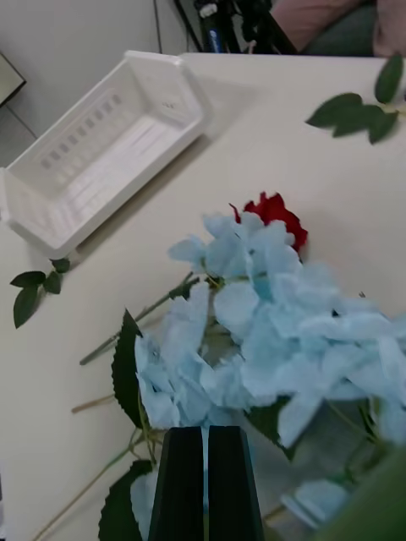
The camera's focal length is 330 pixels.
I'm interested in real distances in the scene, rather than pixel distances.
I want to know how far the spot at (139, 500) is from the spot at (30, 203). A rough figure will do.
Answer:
Close to 0.57 m.
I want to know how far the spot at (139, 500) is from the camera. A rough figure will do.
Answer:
That's 0.23 m.
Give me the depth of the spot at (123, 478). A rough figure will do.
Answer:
It's 0.25 m away.
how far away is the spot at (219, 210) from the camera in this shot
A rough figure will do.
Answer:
The depth is 0.45 m.
